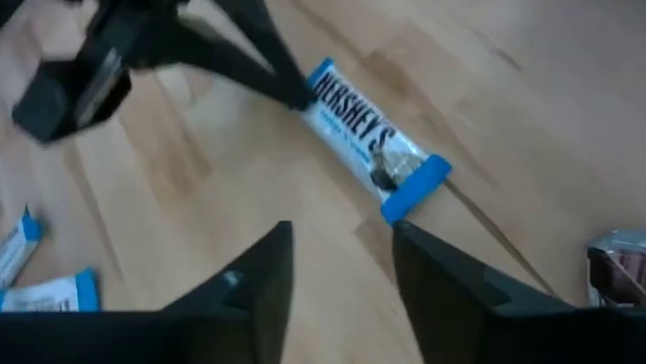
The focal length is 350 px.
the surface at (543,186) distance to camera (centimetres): 13.5
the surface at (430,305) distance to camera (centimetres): 8.4
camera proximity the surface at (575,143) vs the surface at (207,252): surface at (575,143)
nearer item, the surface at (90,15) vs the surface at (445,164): surface at (445,164)
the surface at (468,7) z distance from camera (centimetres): 16.3
